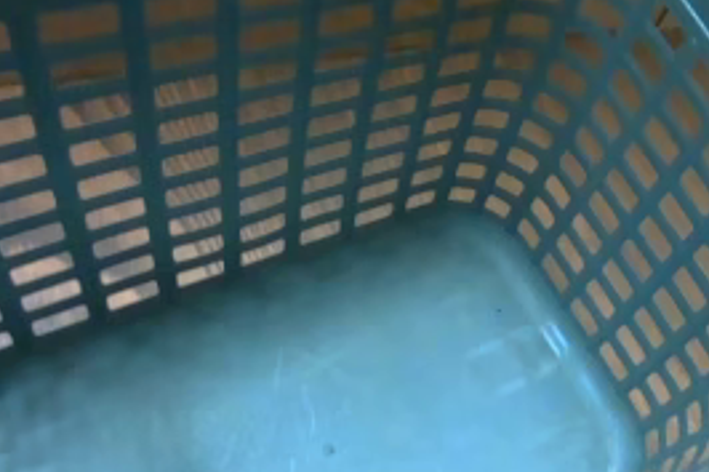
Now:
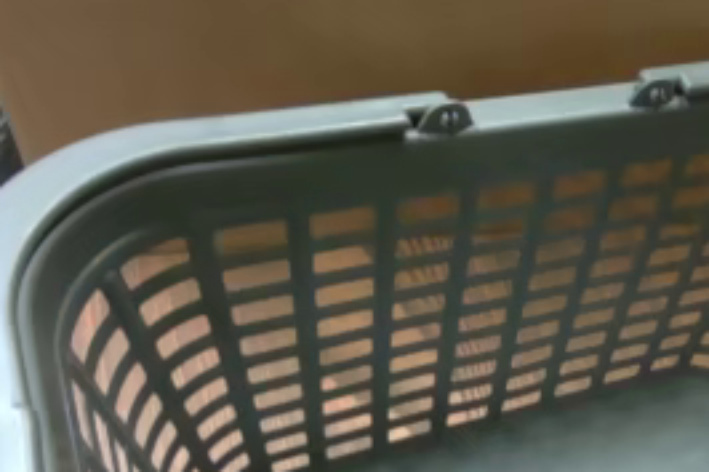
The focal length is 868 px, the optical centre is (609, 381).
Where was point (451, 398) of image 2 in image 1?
[176, 255]
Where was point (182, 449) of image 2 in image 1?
out of view
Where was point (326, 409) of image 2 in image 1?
[16, 278]
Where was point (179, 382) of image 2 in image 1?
out of view
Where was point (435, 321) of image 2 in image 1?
[130, 165]
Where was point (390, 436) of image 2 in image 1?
[110, 303]
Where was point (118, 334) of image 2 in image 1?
out of view
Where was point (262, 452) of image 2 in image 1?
out of view
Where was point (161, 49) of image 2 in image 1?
out of view
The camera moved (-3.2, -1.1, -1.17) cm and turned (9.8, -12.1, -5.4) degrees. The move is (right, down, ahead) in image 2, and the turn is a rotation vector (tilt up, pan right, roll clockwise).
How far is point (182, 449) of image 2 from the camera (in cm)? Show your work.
In image 1: out of view, so can't triangulate
Depth by eye ≈ 40.1 cm
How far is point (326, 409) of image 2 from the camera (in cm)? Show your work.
In image 1: (16, 278)
Lens distortion: too large to triangulate
Depth by eye ≈ 45.8 cm
